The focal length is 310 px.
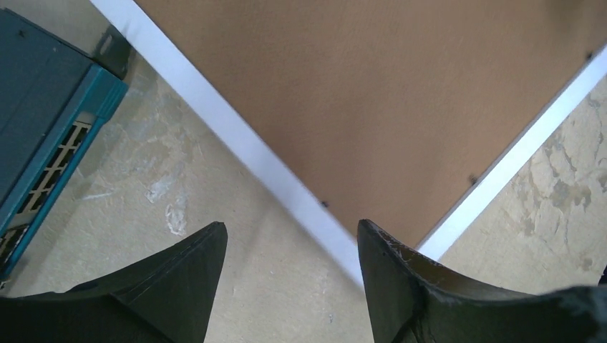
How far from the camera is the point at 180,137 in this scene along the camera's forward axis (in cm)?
20.2

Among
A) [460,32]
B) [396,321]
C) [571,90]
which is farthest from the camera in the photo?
[571,90]

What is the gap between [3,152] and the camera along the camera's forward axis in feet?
0.47

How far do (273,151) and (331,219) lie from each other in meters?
0.06

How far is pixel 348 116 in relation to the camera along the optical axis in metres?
0.21

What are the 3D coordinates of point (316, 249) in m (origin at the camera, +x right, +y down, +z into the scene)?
(0.006, 0.055, 0.227)

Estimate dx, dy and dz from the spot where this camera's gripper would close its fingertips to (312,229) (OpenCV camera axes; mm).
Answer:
(11, 15, 73)

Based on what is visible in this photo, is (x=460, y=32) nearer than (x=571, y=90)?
Yes

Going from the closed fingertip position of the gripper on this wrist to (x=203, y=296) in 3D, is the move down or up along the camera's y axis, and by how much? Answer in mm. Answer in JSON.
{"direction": "down", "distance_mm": 20}

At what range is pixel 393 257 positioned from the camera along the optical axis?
9.4 cm

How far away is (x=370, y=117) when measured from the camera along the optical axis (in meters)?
0.22

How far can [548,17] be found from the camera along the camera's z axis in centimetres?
25.9

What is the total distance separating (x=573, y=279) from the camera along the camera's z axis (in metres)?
0.29

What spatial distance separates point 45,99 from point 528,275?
37.2cm

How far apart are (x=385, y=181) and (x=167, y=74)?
0.522 ft

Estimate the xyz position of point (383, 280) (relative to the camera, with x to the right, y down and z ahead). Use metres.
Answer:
(0.025, 0.035, 0.102)

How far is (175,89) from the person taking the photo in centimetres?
18.6

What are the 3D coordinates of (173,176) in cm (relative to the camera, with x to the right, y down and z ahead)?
(-8.8, 0.2, 20.2)

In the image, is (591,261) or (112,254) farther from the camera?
(591,261)

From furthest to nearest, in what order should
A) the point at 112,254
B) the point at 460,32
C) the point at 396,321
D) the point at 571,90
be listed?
the point at 571,90 → the point at 460,32 → the point at 112,254 → the point at 396,321

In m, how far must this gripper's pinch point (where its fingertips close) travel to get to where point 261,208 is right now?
0.07

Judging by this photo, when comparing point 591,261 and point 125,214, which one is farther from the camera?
point 591,261

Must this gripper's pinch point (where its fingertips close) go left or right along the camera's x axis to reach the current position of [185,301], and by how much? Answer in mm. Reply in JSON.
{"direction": "left", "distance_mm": 31}

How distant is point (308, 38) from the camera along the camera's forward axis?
0.669ft

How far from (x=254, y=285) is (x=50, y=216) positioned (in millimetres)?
135

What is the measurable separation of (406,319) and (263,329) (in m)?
0.17

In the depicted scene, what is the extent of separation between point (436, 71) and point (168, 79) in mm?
187
